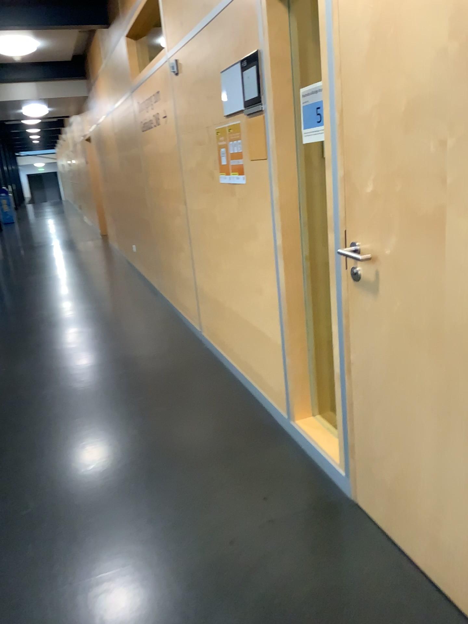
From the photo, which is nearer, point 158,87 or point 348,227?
point 348,227

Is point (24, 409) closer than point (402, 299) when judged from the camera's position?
No

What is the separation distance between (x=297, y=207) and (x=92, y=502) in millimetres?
1582

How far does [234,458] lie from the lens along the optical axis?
2473 mm

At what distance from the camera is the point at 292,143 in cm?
219

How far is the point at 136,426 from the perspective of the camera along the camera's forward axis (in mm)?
2854

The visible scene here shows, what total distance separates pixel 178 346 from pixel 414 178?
287cm

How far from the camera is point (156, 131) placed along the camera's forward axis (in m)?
4.39

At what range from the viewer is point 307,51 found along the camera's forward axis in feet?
6.52

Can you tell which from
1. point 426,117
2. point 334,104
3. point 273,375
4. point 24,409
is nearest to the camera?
point 426,117

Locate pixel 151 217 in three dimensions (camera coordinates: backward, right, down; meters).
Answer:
(-4.95, -0.78, -0.84)

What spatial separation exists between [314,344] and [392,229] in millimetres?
1056

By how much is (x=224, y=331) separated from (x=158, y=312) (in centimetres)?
163

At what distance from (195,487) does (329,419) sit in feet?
2.26

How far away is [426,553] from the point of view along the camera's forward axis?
1.65 m

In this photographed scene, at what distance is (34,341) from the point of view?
4.43m

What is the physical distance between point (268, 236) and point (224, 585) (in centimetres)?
146

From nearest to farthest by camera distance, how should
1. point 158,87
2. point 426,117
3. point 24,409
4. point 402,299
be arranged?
point 426,117, point 402,299, point 24,409, point 158,87

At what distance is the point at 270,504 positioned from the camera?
2.12 metres

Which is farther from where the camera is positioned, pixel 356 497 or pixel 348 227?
pixel 356 497

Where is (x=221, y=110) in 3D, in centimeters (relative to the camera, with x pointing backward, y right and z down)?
(-264, -6, -100)

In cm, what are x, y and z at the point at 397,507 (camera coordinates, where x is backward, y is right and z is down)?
(-177, 56, 69)

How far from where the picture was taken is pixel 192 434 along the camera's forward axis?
2730 millimetres
